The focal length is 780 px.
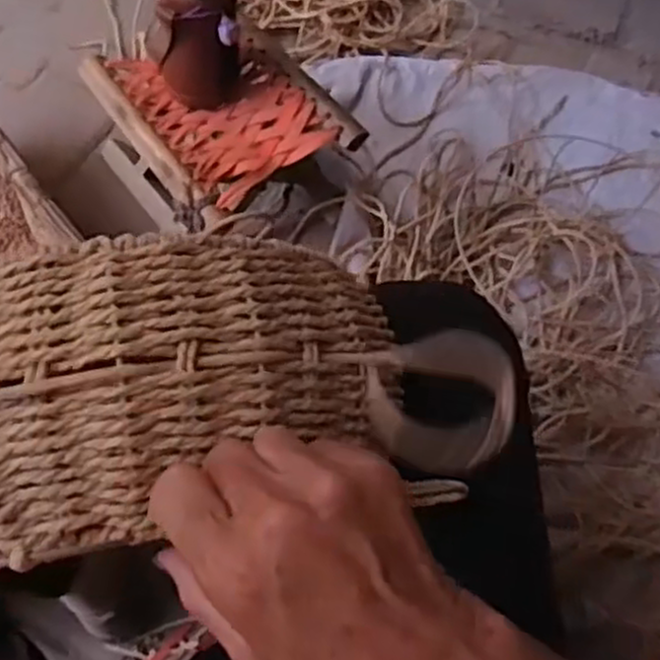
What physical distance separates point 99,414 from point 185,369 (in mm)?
37

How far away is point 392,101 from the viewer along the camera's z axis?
1142 millimetres

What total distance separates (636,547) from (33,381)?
2.603 ft

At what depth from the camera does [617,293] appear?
3.417ft

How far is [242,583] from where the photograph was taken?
0.886 ft

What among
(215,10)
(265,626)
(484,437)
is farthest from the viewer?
(215,10)

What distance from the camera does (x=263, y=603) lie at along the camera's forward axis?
0.271 meters

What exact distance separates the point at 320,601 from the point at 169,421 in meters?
0.090

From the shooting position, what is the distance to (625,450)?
38.58 inches

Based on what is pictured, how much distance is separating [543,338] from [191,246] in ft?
2.448

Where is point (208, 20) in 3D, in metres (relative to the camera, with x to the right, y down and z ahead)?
(-0.130, -0.331, 0.798)

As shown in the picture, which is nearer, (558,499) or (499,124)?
(558,499)

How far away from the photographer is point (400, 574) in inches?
11.17

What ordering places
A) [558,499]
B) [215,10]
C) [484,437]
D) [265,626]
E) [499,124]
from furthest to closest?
[499,124], [558,499], [215,10], [484,437], [265,626]

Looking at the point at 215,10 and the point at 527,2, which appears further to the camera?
the point at 527,2

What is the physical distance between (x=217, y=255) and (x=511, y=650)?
19.1cm

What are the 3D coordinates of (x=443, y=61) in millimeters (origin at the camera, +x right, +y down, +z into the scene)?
(170, -410, 1165)

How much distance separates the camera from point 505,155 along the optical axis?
44.10 inches

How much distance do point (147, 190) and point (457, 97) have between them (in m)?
0.487

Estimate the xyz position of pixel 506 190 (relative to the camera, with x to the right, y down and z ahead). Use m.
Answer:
(0.245, -0.200, 1.106)

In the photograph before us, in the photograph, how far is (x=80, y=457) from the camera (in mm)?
306

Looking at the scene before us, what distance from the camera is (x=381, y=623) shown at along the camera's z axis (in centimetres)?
27.6

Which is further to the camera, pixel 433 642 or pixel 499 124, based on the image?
pixel 499 124
